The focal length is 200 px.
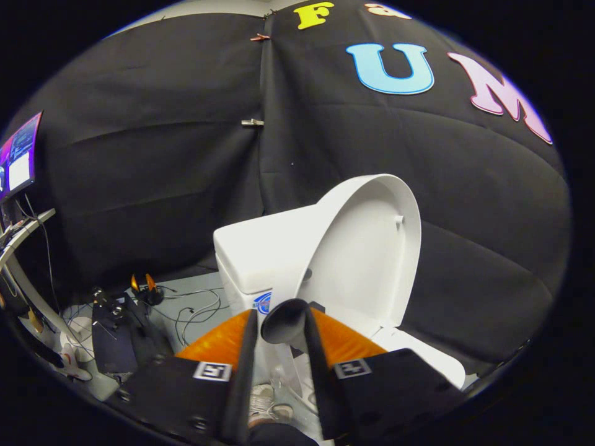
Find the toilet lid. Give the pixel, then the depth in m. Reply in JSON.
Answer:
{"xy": [368, 248], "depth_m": 0.280}

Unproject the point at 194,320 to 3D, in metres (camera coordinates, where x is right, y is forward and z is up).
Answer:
(-0.441, 0.704, -0.487)

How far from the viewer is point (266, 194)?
104.9 centimetres

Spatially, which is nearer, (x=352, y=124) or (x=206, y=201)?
(x=352, y=124)

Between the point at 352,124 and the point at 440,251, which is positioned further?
the point at 352,124

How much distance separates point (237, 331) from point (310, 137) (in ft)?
2.977

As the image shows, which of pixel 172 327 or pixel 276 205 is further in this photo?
pixel 276 205

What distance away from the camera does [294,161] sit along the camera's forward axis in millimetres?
978

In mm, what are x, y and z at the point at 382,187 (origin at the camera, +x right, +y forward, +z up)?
(115, 257, 56)

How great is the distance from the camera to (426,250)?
21.87 inches

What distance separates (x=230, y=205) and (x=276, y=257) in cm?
86.1

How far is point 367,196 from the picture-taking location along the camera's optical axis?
0.812 feet

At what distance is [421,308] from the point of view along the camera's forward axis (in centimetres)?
58.1

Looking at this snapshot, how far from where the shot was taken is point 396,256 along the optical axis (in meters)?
0.358

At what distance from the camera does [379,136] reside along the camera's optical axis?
1.952 feet

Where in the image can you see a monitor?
(13, 158)

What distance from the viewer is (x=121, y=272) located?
2.399ft

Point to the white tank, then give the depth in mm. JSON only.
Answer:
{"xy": [256, 254], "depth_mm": 203}

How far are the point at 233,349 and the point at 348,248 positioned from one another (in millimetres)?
193

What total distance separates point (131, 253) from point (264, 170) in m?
0.846

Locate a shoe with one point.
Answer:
[266, 402]
